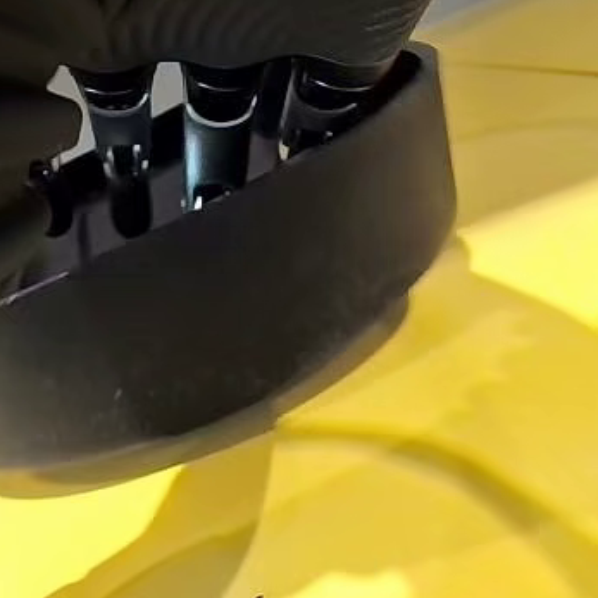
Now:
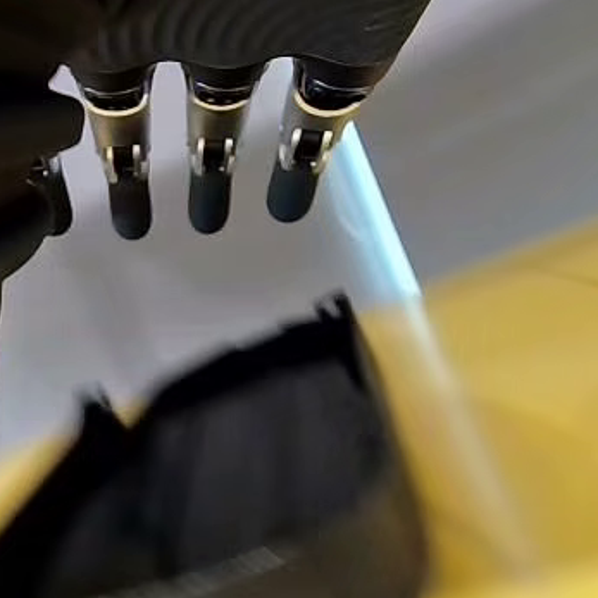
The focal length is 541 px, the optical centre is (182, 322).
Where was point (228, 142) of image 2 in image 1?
on the gripper
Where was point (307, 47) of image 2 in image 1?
on the gripper
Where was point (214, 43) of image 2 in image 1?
on the gripper
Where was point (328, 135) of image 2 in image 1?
on the gripper
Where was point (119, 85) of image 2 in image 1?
on the gripper
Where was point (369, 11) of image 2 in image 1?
on the gripper
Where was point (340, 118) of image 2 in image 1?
on the gripper
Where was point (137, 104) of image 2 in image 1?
on the gripper
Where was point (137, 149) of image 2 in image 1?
on the gripper
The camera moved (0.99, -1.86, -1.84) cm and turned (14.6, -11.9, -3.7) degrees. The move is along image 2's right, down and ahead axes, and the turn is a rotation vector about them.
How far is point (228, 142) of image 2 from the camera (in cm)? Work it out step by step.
In image 1: it moves with the camera, so can't triangulate
Depth by eye ~ 16.9 cm
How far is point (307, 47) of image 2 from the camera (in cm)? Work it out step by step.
In image 1: it moves with the camera, so can't triangulate
Depth by eye ~ 10.1 cm
